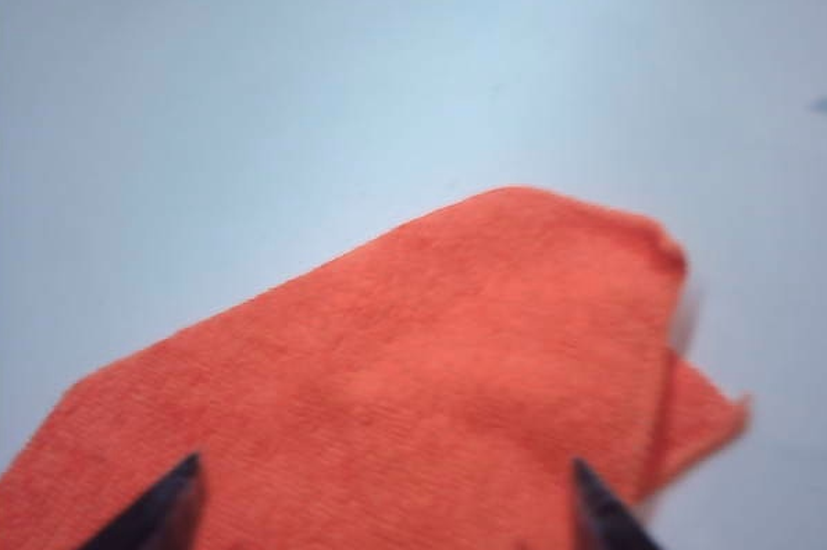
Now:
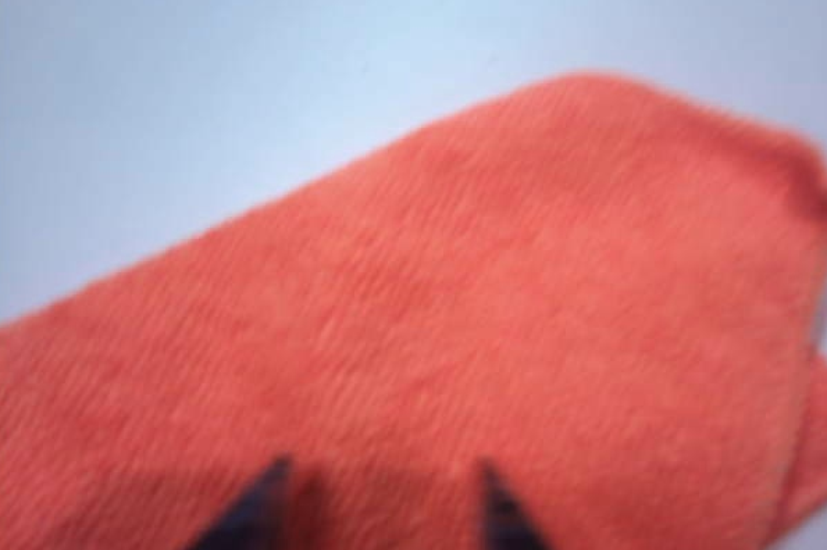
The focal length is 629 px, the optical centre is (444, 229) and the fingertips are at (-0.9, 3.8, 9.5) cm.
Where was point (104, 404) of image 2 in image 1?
[190, 400]
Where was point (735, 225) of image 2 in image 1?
[614, 276]
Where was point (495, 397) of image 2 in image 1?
[455, 386]
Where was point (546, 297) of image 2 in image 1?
[490, 324]
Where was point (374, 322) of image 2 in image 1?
[372, 343]
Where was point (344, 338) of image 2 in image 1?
[351, 353]
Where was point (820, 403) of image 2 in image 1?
[686, 391]
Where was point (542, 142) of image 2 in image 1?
[482, 230]
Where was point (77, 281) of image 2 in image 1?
[170, 328]
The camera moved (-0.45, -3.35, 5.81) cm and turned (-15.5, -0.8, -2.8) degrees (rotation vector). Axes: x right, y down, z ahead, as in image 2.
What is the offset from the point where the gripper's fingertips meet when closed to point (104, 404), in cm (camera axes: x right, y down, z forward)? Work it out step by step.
Match in image 1: (190, 400)
Lens distortion: small
Without the rotation = (190, 400) rotated by (15.5, 0.8, 2.8) degrees = (205, 214)
Shift in y = 214 - 404 = -190 px
Pixels from centre = 214 - 229 = -15 px
Depth = (focal length · move down - pixels from centre · move ahead) / shift = (629 · (-3.35) - (-15) · 5.81) / (-190) = (-2107.15 - (-87.15)) / (-190) = -2020 / (-190) = 10.6 cm
Right of the camera = (x - centre x) · depth / focal length = (104 - 444) · 10.6 / 629 = -5.7 cm
Down from the camera = (y - centre y) · depth / focal length = (404 - 229) · 10.6 / 629 = 2.9 cm
Offset = (right, down, depth) - fingertips = (-5.7, 2.9, 10.6) - (-0.9, 3.8, 9.5) = (-4.8, -0.9, 1.1) cm
Between the fingers? maybe
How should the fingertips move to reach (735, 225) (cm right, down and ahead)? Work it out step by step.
Match in image 1: (614, 276)
Lens distortion: small
Without the rotation = (614, 276) rotated by (15.5, 0.8, 2.8) degrees = (628, 113)
Shift in y = 113 - 225 = -112 px
Pixels from centre = 113 - 229 = -116 px
Depth = (focal length · move down - pixels from centre · move ahead) / shift = (629 · (-3.35) - (-116) · 5.81) / (-112) = (-2107.15 - (-673.96)) / (-112) = -1433.19 / (-112) = 12.8 cm
Right of the camera = (x - centre x) · depth / focal length = (735 - 444) · 12.8 / 629 = 5.9 cm
Down from the camera = (y - centre y) · depth / focal length = (225 - 229) · 12.8 / 629 = -0.1 cm
Offset = (right, down, depth) - fingertips = (5.9, -0.1, 12.8) - (-0.9, 3.8, 9.5) = (6.8, -3.9, 3.3) cm
Between the fingers? no
